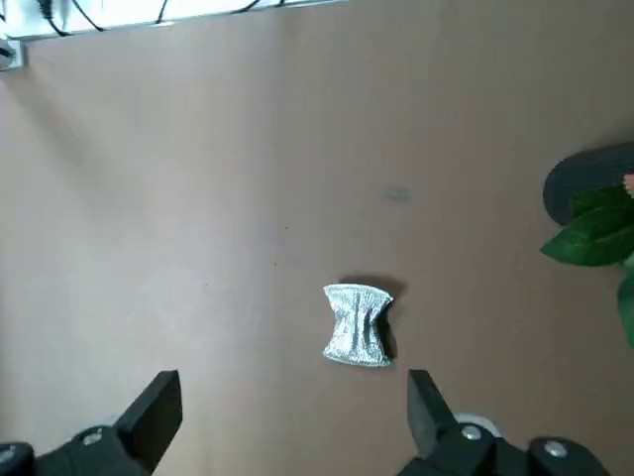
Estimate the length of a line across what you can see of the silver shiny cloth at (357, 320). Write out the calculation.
Actual size ≈ 11.6 cm
Opposite edges: (356, 365), (358, 284)
Size in the image = sqrt((358 - 356)^2 + (365 - 284)^2) = 81 px
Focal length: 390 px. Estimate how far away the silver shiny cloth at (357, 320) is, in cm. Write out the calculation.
Distance = focal length * actual size / size in the image = 390 * 11.6 / 81 = 55.9 cm
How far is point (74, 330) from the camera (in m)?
0.644
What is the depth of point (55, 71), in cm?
59.4
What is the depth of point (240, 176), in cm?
55.5
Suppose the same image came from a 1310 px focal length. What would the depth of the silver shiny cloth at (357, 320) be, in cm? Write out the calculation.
Distance = focal length * actual size / size in the image = 1310 * 11.6 / 81 = 187.6 cm
